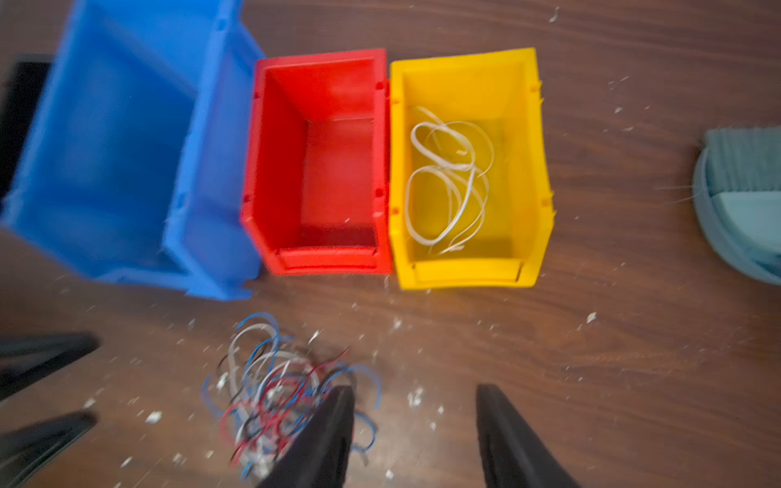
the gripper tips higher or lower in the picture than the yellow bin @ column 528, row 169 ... lower
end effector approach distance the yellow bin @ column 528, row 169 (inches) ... 7
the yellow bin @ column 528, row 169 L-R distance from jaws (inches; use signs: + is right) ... 4
